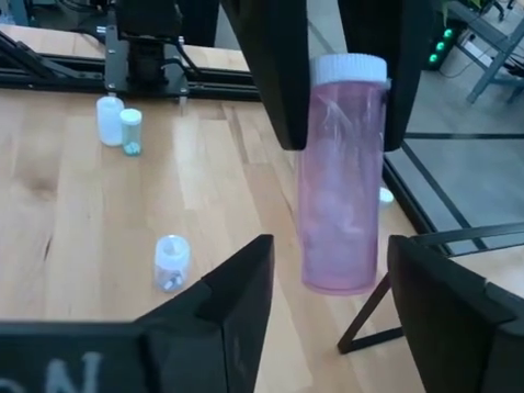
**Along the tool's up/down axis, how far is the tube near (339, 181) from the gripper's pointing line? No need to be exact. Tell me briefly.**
A correction of 3 centimeters up.

